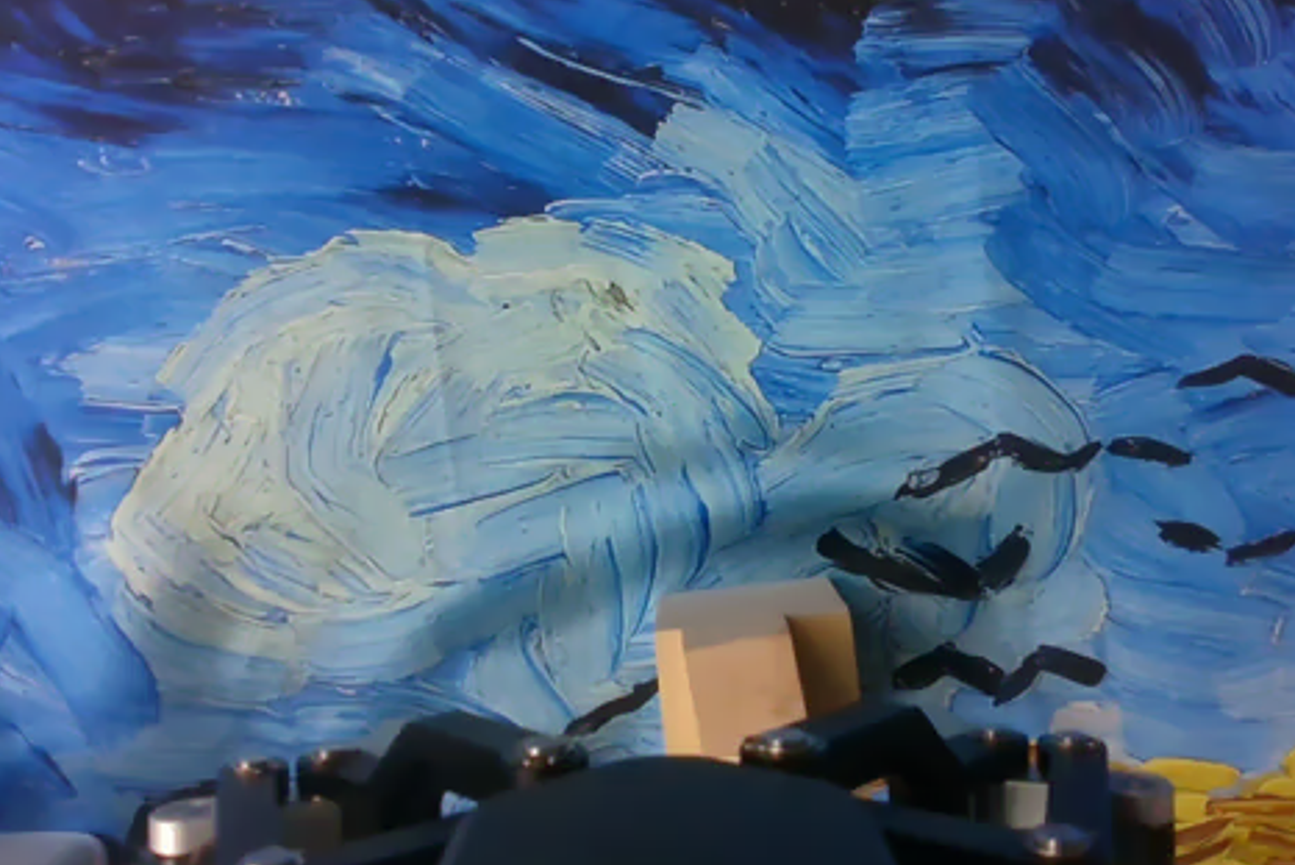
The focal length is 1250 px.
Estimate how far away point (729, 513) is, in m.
0.421
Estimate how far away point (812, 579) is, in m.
0.423
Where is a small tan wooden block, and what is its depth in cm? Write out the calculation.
Pixel: (754, 652)
Opposite edges: (658, 682), (854, 661)
Apparent span = sqrt((854 - 658)^2 + (682 - 661)^2) = 197 px
True span: about 5.8 cm
Depth = focal length * true span / apparent span = 1250 * 5.8 / 197 = 36.8 cm
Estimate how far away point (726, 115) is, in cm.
42.5
